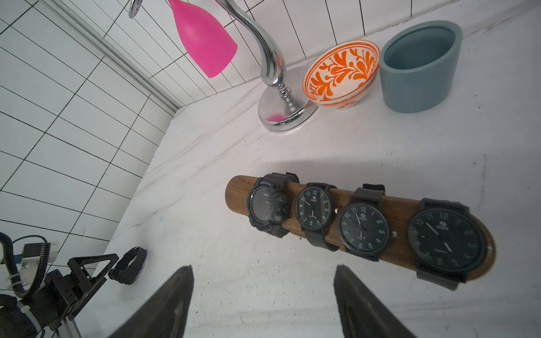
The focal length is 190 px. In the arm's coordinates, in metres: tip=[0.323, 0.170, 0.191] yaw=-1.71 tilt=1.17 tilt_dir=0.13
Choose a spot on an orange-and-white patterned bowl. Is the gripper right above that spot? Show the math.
Orange-and-white patterned bowl: pixel (341, 75)
Going straight down, the gripper lands at: (345, 300)
Error right in the image ~ 0.077 m (as if seen from straight overhead; perspective puts the point's pixel left of the landing spot)
Error up in the image ~ 0.310 m
Image right, in the arm's axes = (cos(yaw), sin(yaw)) = (cos(-1.71), sin(-1.71)) = (-0.139, -0.990)
Image up, in the arm's axes = (-sin(yaw), cos(yaw)) = (0.990, -0.139)
Move = error right * image right + error up * image up = 0.077 * (-0.139, -0.990) + 0.310 * (0.990, -0.139) = (0.296, -0.119) m
Goal = tip + move = (0.323, 0.170) + (0.296, -0.119) = (0.619, 0.051) m
Distance to move = sqrt(0.296**2 + (-0.119)**2) = 0.319 m
Lined up (within 0.02 m)? 0.319 >= 0.02, so no
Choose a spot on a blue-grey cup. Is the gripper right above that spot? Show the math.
Blue-grey cup: pixel (419, 54)
Going straight down, the gripper lands at: (345, 300)
Error right in the image ~ 0.166 m
Error up in the image ~ 0.242 m
Image right, in the arm's axes = (cos(yaw), sin(yaw)) = (cos(-1.71), sin(-1.71)) = (-0.139, -0.990)
Image up, in the arm's axes = (-sin(yaw), cos(yaw)) = (0.990, -0.139)
Move = error right * image right + error up * image up = 0.166 * (-0.139, -0.990) + 0.242 * (0.990, -0.139) = (0.217, -0.198) m
Goal = tip + move = (0.323, 0.170) + (0.217, -0.198) = (0.540, -0.028) m
Distance to move = sqrt(0.217**2 + (-0.198)**2) = 0.294 m
Lined up (within 0.02 m)? 0.294 >= 0.02, so no
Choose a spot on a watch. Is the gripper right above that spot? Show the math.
Watch: pixel (267, 203)
Going straight down, the gripper lands at: (345, 300)
Error right in the image ~ -0.042 m
Error up in the image ~ 0.081 m
Image right, in the arm's axes = (cos(yaw), sin(yaw)) = (cos(-1.71), sin(-1.71)) = (-0.139, -0.990)
Image up, in the arm's axes = (-sin(yaw), cos(yaw)) = (0.990, -0.139)
Move = error right * image right + error up * image up = -0.042 * (-0.139, -0.990) + 0.081 * (0.990, -0.139) = (0.086, 0.030) m
Goal = tip + move = (0.323, 0.170) + (0.086, 0.030) = (0.409, 0.200) m
Distance to move = sqrt(0.086**2 + 0.030**2) = 0.091 m
Lined up (within 0.02 m)? 0.091 >= 0.02, so no
